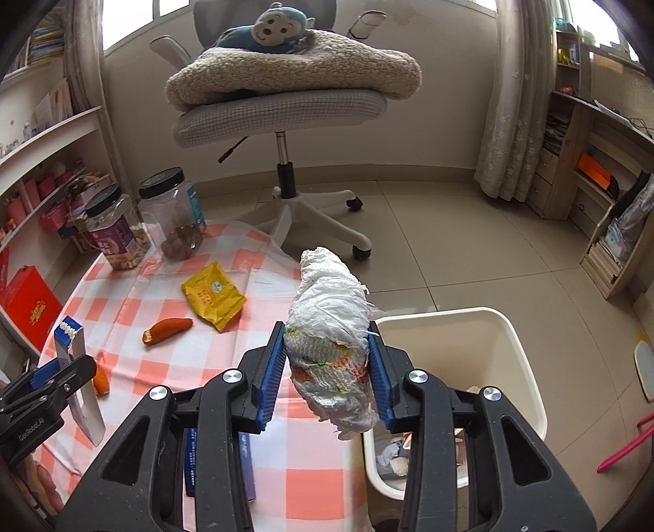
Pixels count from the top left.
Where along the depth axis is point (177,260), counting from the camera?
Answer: 42.3 cm from the camera.
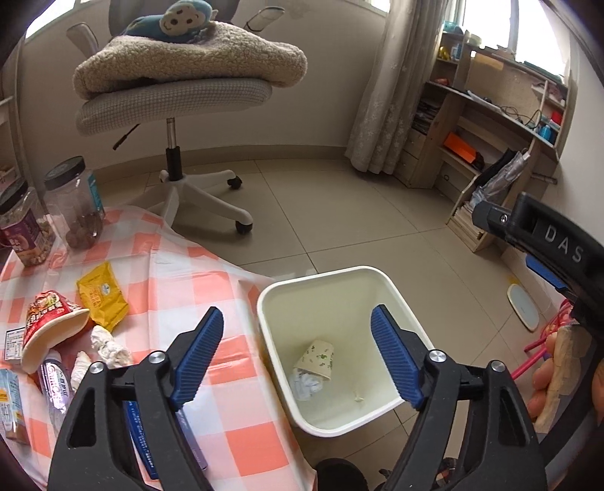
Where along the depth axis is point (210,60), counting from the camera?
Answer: 31.5 cm from the camera.
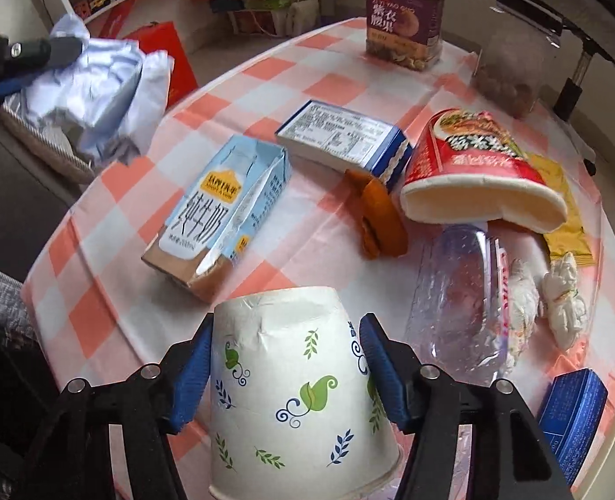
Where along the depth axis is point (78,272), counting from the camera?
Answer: 19.3 cm from the camera.
